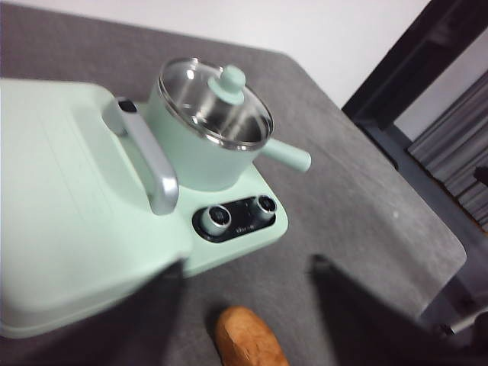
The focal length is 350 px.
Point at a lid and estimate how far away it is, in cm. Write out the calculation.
Pixel: (209, 97)
Endpoints: (167, 63), (267, 138)
Size in the image = √((267 − 167)² + (138 − 63)²) = 125 px
True size ≈ 15.2 cm
Depth = focal length × true size / size in the image = 350 × 15.2 / 125 = 42.6 cm
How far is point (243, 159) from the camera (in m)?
0.423
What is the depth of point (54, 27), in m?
0.597
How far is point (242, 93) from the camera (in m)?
0.457
